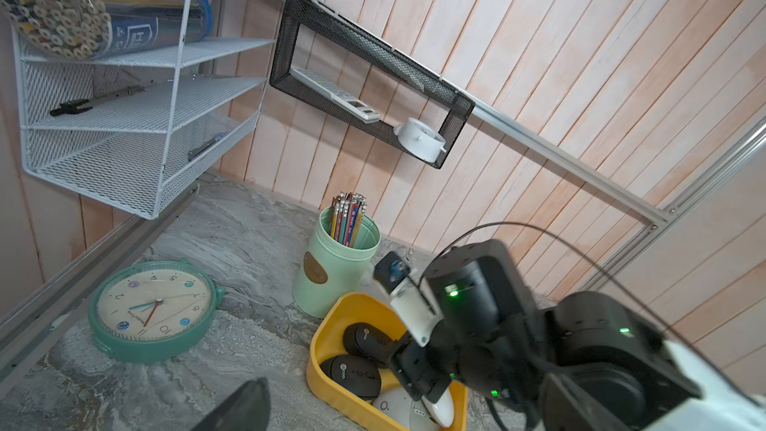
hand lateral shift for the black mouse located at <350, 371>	left by 7.7 cm
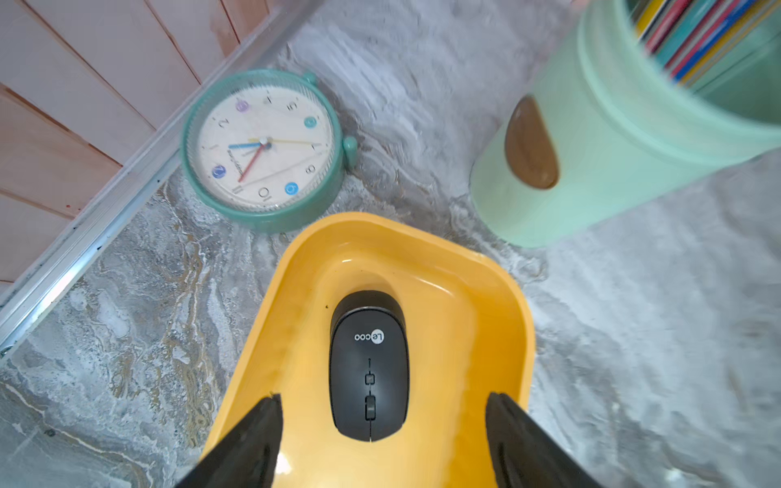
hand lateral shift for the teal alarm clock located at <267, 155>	left by 9.4 cm
